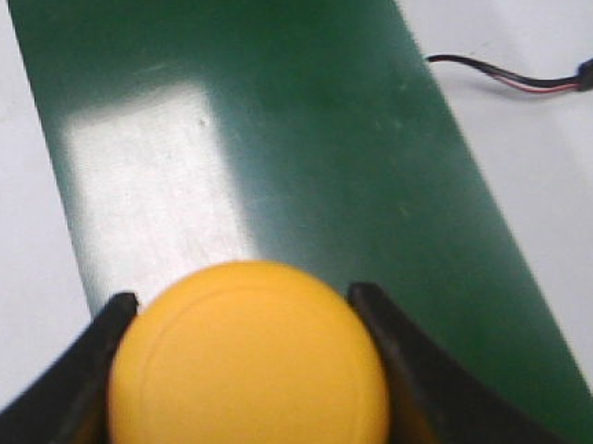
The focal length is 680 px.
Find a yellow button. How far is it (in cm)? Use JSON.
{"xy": [248, 388], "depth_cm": 8.3}
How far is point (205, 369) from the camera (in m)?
0.084
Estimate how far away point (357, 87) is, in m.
0.258
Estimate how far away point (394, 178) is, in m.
0.244
